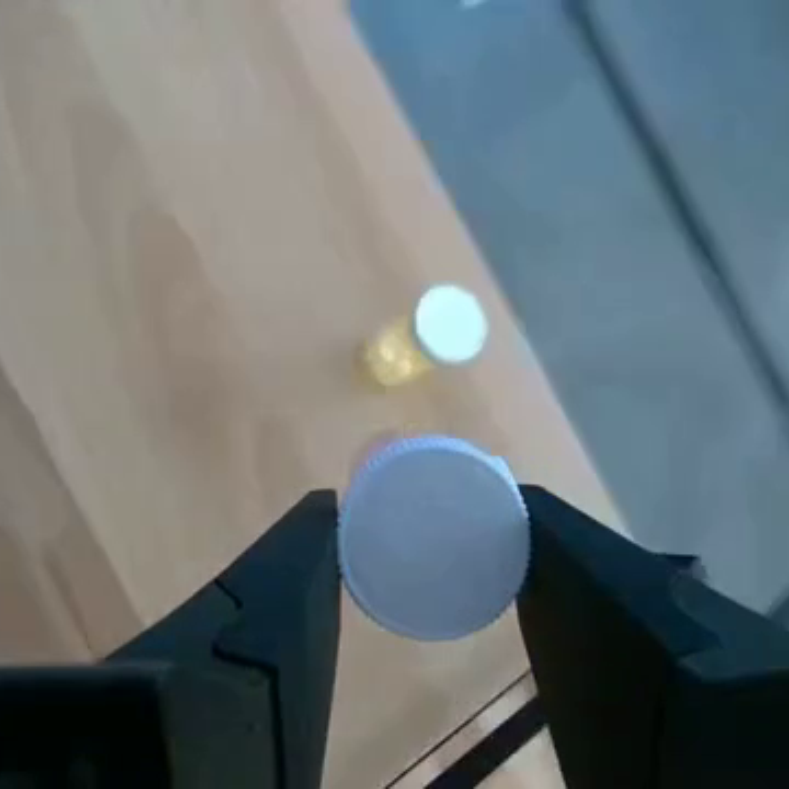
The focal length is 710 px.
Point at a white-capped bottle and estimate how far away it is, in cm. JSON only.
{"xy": [432, 538], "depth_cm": 9.3}
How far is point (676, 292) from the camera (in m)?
1.719
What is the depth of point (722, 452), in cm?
167.6
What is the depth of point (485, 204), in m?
1.568
